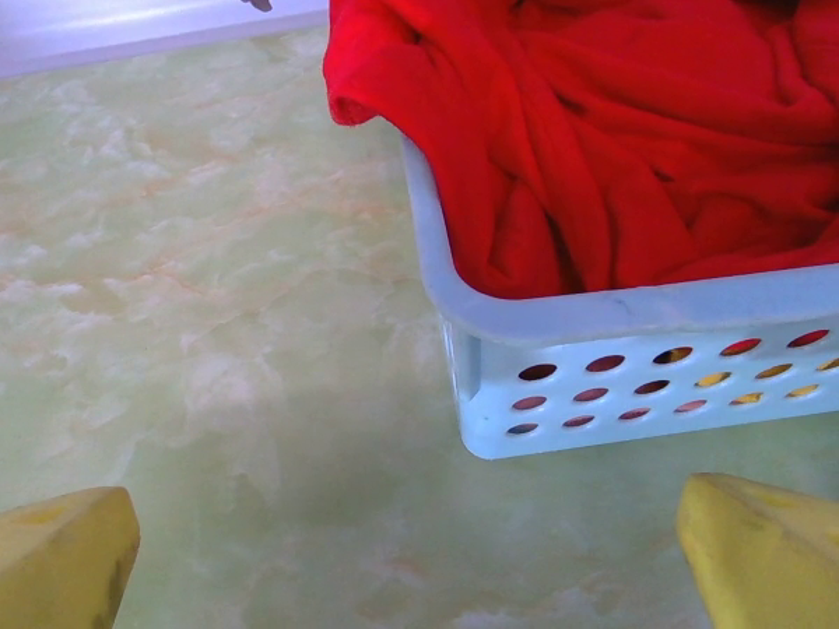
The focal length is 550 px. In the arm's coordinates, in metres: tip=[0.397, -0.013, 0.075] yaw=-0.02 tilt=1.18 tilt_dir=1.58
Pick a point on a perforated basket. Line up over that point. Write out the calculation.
Perforated basket: pixel (610, 366)
Where the gripper would land: (427, 602)
Offset right in the image ≈ 0.045 m
Offset up in the image ≈ 0.033 m
Image right, in the arm's axes = (cos(yaw), sin(yaw)) = (cos(-0.02), sin(-0.02)) = (1.000, -0.020)
Image up, in the arm's axes = (-sin(yaw), cos(yaw)) = (0.020, 1.000)
Move = offset right * image right + offset up * image up = 0.045 * (1.000, -0.020) + 0.033 * (0.020, 1.000) = (0.046, 0.032) m
Goal = tip + move = (0.397, -0.013) + (0.046, 0.032) = (0.443, 0.019) m
Length of the move = sqrt(0.046^2 + 0.032^2) = 0.056 m
Lined up already (within 0.02 m)? 0.056 >= 0.02, so no
